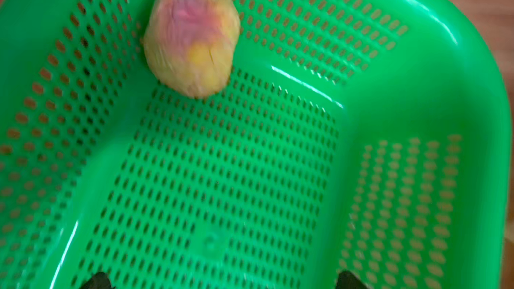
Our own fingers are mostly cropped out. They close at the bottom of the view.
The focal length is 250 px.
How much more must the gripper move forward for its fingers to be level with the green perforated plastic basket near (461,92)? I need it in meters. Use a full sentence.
The along-axis distance from the fingertips to the green perforated plastic basket near (461,92) works out to 0.092 meters.
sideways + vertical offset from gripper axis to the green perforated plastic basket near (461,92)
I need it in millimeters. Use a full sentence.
In the gripper's own frame, pointing the fingers straight at the green perforated plastic basket near (461,92) calls for a shift of 153 millimeters to the right and 45 millimeters up.
